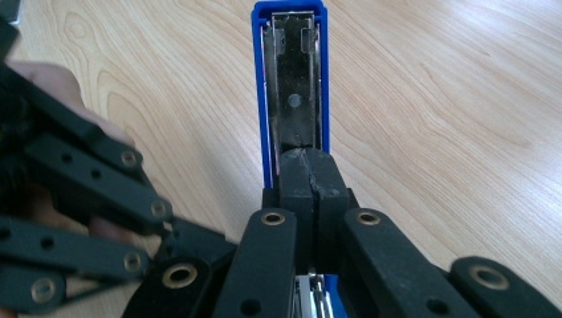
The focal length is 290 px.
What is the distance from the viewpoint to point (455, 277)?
0.06 meters

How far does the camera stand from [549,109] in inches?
8.42

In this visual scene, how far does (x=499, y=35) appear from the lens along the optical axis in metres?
0.26

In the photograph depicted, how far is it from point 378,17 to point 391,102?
0.11 m

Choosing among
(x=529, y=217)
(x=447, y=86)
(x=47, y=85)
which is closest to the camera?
(x=47, y=85)

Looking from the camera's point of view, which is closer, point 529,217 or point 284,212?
point 284,212

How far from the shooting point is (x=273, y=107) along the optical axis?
9.8 centimetres

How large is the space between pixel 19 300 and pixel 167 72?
19.1 centimetres

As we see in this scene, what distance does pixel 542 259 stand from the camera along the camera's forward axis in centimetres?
15.7

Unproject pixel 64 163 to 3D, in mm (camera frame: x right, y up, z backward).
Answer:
(-71, -2, -94)

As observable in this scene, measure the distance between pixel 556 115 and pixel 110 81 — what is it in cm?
33.7

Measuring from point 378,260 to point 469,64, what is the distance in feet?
0.82

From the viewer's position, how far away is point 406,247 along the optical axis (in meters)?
0.06

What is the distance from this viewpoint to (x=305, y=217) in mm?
78

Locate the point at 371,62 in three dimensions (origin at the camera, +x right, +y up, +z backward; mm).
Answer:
(76, 80, -239)

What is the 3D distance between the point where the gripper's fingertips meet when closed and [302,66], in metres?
0.04

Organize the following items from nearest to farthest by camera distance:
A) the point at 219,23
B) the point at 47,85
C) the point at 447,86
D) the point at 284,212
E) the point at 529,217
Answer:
the point at 284,212 < the point at 47,85 < the point at 529,217 < the point at 447,86 < the point at 219,23

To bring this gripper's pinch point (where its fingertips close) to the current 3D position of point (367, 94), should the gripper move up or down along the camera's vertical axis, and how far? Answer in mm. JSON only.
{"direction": "up", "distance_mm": 56}

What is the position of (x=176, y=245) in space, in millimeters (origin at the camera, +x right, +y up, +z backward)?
(-35, -29, -97)

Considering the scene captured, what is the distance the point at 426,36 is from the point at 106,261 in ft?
0.95

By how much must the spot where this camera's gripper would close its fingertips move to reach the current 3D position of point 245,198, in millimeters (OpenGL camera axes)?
(-30, -17, -62)

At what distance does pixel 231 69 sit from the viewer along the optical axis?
0.23 m

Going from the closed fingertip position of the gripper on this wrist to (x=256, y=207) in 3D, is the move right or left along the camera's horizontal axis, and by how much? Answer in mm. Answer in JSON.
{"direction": "left", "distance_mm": 23}

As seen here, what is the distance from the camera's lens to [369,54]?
244mm

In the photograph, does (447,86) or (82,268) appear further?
(447,86)
